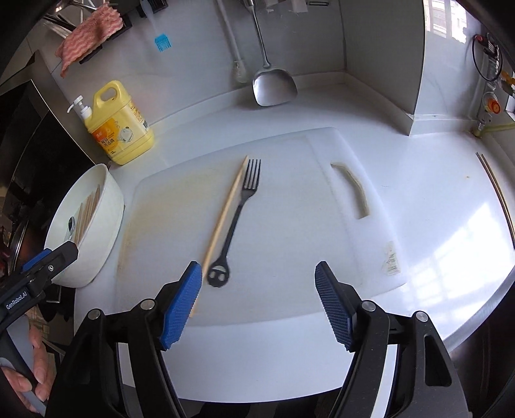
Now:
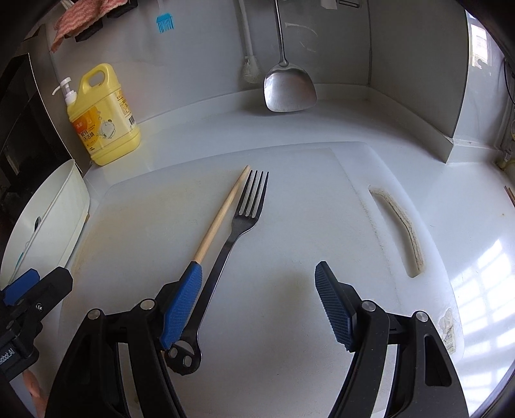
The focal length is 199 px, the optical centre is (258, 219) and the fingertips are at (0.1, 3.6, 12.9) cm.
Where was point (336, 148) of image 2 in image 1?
[310, 134]
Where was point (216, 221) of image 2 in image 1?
[229, 196]
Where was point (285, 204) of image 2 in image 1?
[273, 180]
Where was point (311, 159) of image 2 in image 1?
[291, 146]
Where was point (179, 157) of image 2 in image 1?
[193, 151]
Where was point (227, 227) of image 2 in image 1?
[237, 198]
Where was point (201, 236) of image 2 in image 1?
[221, 205]
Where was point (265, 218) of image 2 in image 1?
[261, 190]
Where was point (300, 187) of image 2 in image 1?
[283, 168]
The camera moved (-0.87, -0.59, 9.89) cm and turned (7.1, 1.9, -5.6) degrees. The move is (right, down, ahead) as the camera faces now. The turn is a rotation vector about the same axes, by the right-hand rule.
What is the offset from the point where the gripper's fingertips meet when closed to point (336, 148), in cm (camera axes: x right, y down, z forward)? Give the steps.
Same point in image 1: (310, 134)
Lens distortion: large, but it has little effect on this depth
Corrected for the turn = (310, 134) rotated by (-7.1, -1.9, 5.6) degrees = (307, 167)
Parallax in x = 307 - 336 = -29 px
Pixels from centre = 307 - 258 = 49 px
Depth = (focal length * move right - pixels from centre * move ahead) / parallax = (199 * (-0.87) - 49 * 9.89) / (-29) = (-173.13 - 484.61) / (-29) = -657.74 / (-29) = 22.7 cm
Right of the camera: about 9.8 cm
Down from the camera: about -9.1 cm
Offset = (right, down, depth) - fingertips = (9.8, -9.1, 22.7) - (0.1, 3.6, 12.9) = (9.7, -12.7, 9.8) cm
Would the fingertips close on that exact spot? no
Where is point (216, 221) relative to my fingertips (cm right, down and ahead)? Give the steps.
Same point in image 1: (229, 196)
Lens distortion: too large to triangulate
Depth by eye: about 16.4 cm
Right of the camera = (x - centre x) * depth / focal length = (216 - 258) * 16.4 / 199 = -3.5 cm
Down from the camera = (y - centre y) * depth / focal length = (221 - 219) * 16.4 / 199 = 0.2 cm
Offset = (right, down, depth) - fingertips = (-3.5, 0.2, 16.4) - (0.1, 3.6, 12.9) = (-3.6, -3.4, 3.5) cm
Would the fingertips close on that exact spot? no
